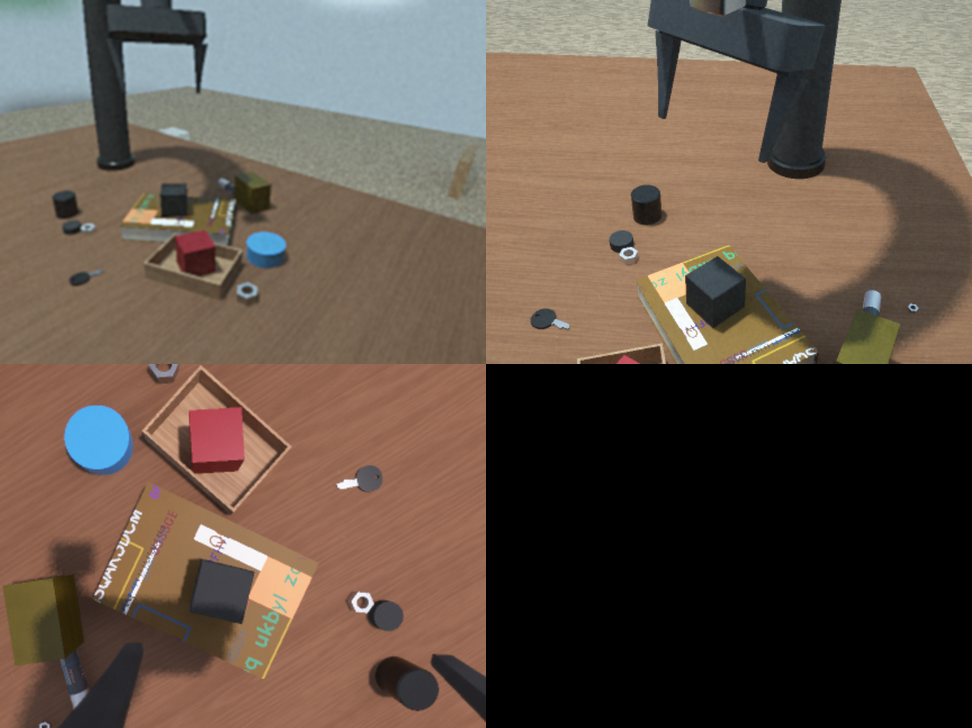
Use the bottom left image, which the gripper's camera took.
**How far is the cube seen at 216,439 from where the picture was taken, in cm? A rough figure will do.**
31 centimetres.

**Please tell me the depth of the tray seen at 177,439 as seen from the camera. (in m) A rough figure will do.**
0.35 metres.

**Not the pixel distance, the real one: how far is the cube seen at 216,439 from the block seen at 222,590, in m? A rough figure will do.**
0.13 metres.

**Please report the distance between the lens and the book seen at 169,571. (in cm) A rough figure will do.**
32 centimetres.

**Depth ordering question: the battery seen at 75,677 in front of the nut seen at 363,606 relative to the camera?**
Yes.

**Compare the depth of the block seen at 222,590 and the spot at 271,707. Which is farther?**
The spot at 271,707.

